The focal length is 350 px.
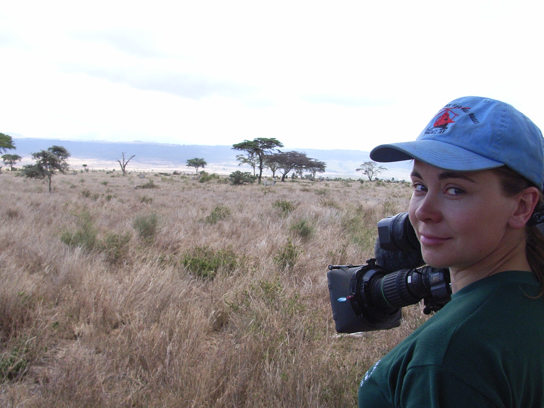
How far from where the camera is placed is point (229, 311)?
3.49 meters

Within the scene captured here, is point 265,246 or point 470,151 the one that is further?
point 265,246

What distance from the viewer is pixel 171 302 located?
3613mm

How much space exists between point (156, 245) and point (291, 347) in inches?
149

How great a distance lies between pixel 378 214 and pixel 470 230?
32.0 feet

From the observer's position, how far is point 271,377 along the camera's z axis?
2.31 metres

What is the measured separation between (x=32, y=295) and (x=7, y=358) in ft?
3.30

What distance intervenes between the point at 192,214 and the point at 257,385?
721 centimetres

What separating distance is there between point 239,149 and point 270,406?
41319 millimetres

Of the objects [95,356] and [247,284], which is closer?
[95,356]

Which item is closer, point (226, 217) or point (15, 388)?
point (15, 388)

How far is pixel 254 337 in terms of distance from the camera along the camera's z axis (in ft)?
9.43

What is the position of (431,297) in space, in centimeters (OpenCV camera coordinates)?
(60, 35, 134)

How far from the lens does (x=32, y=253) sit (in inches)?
187

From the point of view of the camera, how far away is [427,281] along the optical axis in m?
1.32

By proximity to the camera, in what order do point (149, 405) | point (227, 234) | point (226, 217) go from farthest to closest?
1. point (226, 217)
2. point (227, 234)
3. point (149, 405)

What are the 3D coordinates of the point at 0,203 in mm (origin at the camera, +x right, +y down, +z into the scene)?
(-7057, 3, 9172)

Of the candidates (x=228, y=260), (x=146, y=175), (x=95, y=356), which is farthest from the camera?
(x=146, y=175)

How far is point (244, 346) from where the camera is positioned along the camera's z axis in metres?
2.67

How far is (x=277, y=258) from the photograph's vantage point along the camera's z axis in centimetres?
508

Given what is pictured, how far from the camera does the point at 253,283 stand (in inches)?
156

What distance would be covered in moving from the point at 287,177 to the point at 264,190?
37.7 meters

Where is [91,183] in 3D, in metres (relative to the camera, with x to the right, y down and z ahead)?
(-12.87, -1.42, 25.13)
